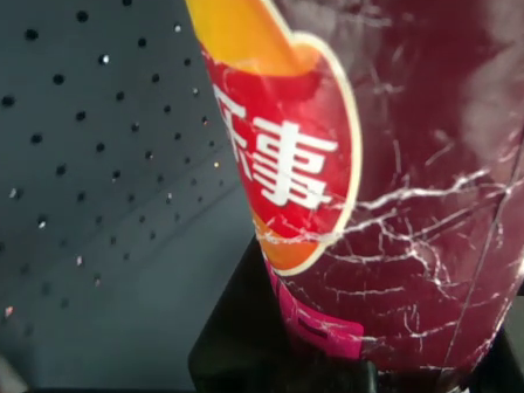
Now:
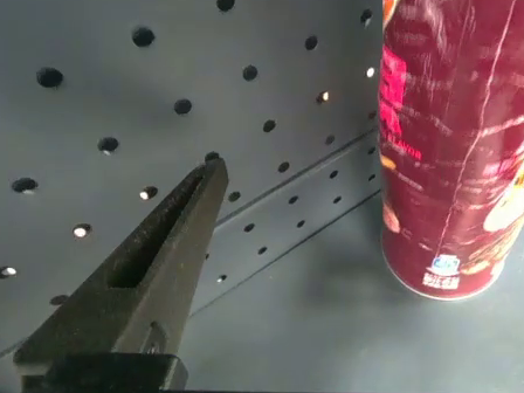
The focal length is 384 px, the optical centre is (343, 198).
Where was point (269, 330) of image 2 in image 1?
[157, 282]
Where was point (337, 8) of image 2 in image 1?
[171, 92]
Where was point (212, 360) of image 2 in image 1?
[120, 306]
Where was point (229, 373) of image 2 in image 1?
[134, 310]
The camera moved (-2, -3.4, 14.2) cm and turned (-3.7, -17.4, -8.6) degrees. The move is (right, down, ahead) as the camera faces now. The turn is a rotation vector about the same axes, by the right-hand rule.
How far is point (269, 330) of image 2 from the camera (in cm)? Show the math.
Match in image 1: (157, 282)
Lens distortion: small
Corrected for the turn = (157, 282) rotated by (3.7, 17.4, 8.6) degrees = (279, 232)
Disparity in y = 232 - 330 = -98 px
Pixels from centre = 232 - 198 = 34 px
Depth = (focal length * move down - pixels from centre * move ahead) / disparity = (384 * (-3.4) - 34 * 14.2) / (-98) = (-1305.6 - 482.8) / (-98) = -1788.4 / (-98) = 18.2 cm
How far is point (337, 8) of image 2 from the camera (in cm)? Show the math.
Match in image 1: (171, 92)
Lens distortion: small
Corrected for the turn = (171, 92) rotated by (3.7, 17.4, 8.6) degrees = (313, 59)
Disparity in y = 59 - 8 = 51 px
Pixels from centre = 59 - 198 = -139 px
Depth = (focal length * move down - pixels from centre * move ahead) / disparity = (384 * (-3.4) - (-139) * 14.2) / 51 = (-1305.6 - (-1973.8)) / 51 = 668.2 / 51 = 13.1 cm
